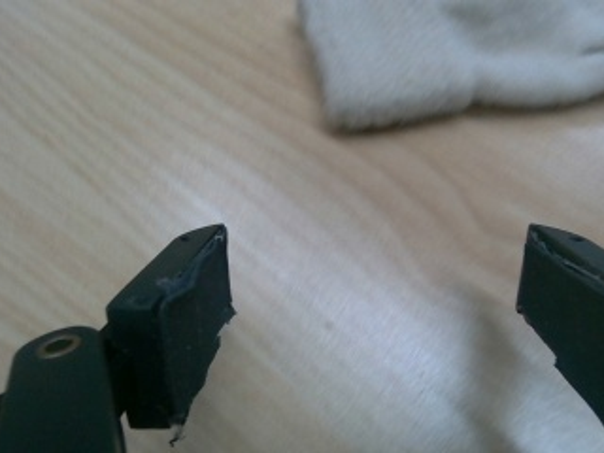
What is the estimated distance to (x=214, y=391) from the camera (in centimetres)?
10.8

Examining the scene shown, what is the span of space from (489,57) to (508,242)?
0.234 ft

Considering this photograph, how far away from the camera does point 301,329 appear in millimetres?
114

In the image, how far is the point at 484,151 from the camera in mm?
139

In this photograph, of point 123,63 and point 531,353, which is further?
point 123,63

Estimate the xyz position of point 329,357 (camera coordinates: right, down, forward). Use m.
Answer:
(0.008, 0.035, 0.110)

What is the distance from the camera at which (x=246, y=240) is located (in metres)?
0.129

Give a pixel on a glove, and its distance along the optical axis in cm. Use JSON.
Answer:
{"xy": [450, 57], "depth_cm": 14.2}

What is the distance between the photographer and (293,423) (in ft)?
0.336

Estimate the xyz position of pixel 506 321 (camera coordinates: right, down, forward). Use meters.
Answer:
(0.057, 0.027, 0.110)

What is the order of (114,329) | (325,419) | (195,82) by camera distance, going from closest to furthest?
(114,329), (325,419), (195,82)

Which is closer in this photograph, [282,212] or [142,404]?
[142,404]

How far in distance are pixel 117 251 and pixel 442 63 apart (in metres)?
0.125

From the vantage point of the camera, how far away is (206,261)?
8.2 cm

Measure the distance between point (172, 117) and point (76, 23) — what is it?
82 millimetres

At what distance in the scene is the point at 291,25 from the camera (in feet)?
0.591

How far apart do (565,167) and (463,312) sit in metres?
0.067

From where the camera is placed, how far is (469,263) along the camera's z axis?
0.392 feet
